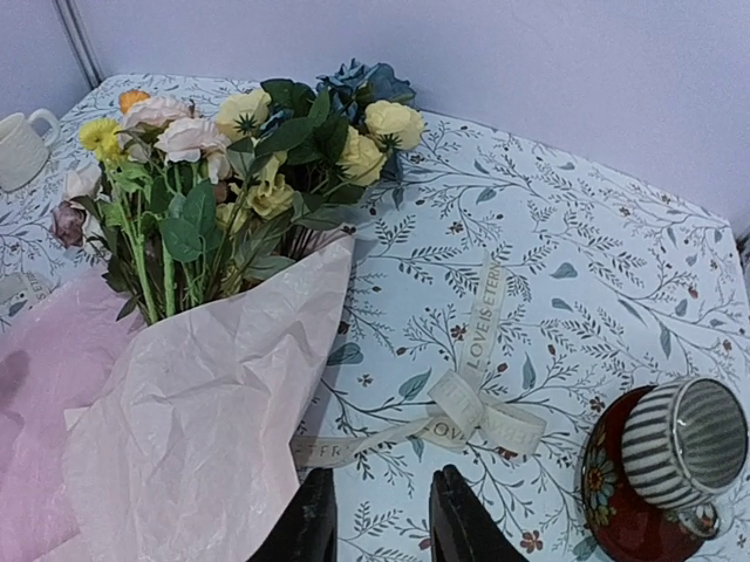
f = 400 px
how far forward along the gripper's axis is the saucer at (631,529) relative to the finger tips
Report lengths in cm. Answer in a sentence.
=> The along-axis distance from the fingertips to the saucer at (631,529) works out to 5.6 cm.
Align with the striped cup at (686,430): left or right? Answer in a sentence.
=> Relative to my fingers, the striped cup at (686,430) is on my right.
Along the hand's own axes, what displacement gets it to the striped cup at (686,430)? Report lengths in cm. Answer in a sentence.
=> Measured from the fingertips in the gripper's frame, the striped cup at (686,430) lies 26.2 cm to the right, 13.7 cm down and 10.9 cm forward.
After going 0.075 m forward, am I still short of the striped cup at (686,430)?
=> yes
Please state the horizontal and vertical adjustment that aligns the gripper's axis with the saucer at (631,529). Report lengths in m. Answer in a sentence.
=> In the end effector's frame, pointing the fingers straight at the saucer at (631,529) calls for a shift of 0.196 m to the right and 0.185 m down.
